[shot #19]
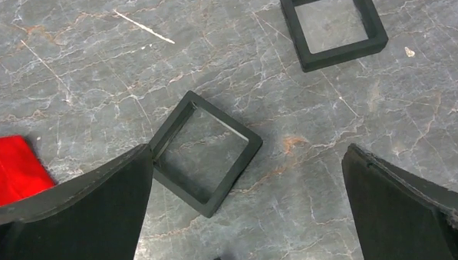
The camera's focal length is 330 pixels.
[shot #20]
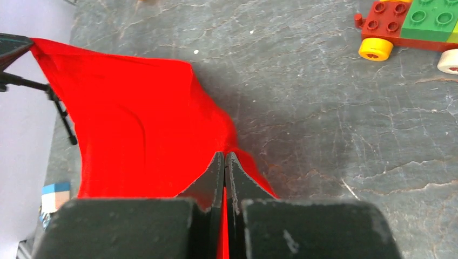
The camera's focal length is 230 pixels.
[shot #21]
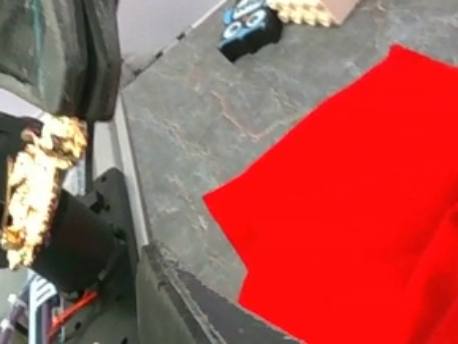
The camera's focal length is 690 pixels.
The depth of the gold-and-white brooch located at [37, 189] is 0.135 m.
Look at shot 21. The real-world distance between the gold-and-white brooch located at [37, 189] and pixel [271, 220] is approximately 0.305 m.
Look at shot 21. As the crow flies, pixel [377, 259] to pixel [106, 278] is 0.205 m.
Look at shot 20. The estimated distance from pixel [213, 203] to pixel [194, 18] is 0.373 m.
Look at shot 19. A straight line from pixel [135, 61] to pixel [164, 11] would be 0.053 m long.
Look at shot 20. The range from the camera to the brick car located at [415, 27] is 0.184 m.
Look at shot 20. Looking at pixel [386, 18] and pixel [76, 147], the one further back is pixel [76, 147].
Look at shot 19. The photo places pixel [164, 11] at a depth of 0.299 m.
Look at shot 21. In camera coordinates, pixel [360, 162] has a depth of 0.419 m.
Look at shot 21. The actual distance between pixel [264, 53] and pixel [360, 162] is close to 0.179 m.
